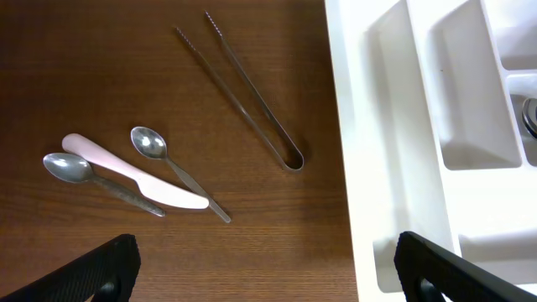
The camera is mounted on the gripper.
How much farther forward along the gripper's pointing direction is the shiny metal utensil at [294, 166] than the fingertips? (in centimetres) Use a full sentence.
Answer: The remaining forward travel before the fingers are even with the shiny metal utensil at [294, 166] is 19.1 cm.
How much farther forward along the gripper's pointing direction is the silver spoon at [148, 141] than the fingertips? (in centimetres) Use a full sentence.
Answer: The remaining forward travel before the fingers are even with the silver spoon at [148, 141] is 18.7 cm.
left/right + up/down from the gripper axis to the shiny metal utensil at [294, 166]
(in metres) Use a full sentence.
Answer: The in-plane displacement from the gripper axis to the shiny metal utensil at [294, 166] amounts to 0.027 m to the right and 0.074 m down.
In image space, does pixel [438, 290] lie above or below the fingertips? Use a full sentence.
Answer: Pixel [438, 290] appears below the fingertips in the picture.
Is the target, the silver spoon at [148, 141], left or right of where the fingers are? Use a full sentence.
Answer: To grasp the silver spoon at [148, 141], the jaws have to slide left.
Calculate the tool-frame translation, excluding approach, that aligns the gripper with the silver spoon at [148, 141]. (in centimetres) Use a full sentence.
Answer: Aligning the claw with the silver spoon at [148, 141] in the tool frame takes 12.5 cm to the left and 4.2 cm down.
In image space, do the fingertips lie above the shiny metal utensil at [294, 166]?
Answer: No.
